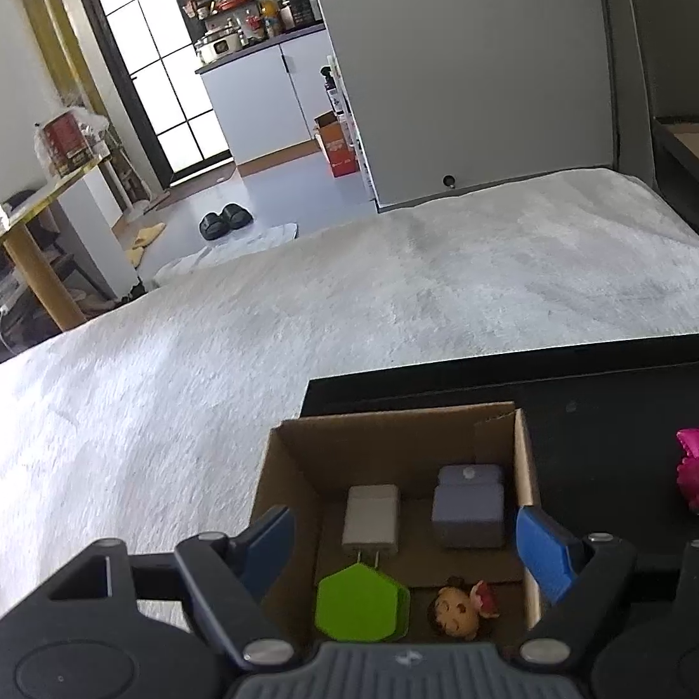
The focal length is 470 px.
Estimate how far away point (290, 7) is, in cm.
190.1
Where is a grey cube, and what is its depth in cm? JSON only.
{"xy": [470, 506], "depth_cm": 27.7}
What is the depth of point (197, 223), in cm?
213.1
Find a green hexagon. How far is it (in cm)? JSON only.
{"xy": [360, 603], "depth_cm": 24.6}
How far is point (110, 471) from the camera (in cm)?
44.4
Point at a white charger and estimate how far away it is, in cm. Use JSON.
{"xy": [372, 516], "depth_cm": 31.1}
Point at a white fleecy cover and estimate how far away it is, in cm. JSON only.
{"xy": [299, 333], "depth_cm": 53.6}
